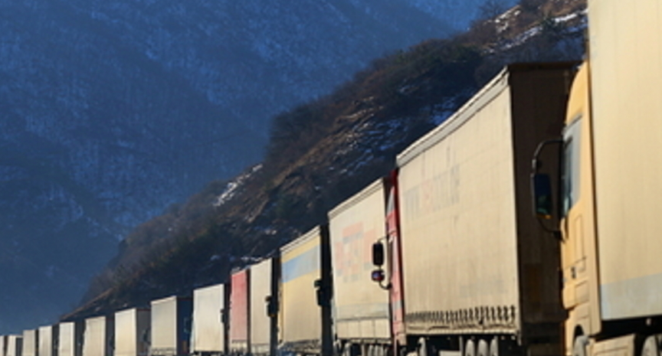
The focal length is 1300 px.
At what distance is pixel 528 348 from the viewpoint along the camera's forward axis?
1548 centimetres

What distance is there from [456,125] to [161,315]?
46.3 meters

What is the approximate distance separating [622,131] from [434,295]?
9740mm

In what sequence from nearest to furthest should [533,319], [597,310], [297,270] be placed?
[597,310] → [533,319] → [297,270]

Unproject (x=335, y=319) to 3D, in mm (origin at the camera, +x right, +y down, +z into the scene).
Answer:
(121, 3429, 31521)

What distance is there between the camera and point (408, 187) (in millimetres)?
21876

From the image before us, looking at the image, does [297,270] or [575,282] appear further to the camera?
[297,270]

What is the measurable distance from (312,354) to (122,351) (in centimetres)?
3678

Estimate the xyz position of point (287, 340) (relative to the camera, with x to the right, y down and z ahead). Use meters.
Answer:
(-1.32, 4.95, 39.64)

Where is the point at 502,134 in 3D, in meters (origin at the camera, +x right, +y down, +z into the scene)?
(2.07, -0.53, 15.86)

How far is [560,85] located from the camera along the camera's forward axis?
15.5 m

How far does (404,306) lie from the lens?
2260cm

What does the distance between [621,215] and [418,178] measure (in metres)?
10.2

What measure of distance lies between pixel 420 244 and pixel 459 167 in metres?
3.26

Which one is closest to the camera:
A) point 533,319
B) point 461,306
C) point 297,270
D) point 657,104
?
point 657,104

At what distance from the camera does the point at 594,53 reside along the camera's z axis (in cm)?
1164

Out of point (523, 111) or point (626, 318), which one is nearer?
point (626, 318)

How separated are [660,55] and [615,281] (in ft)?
8.14

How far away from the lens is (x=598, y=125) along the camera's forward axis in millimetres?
11534

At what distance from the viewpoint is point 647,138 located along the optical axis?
9.68 metres

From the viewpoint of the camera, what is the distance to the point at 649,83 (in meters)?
9.65

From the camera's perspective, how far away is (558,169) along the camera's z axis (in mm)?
13923
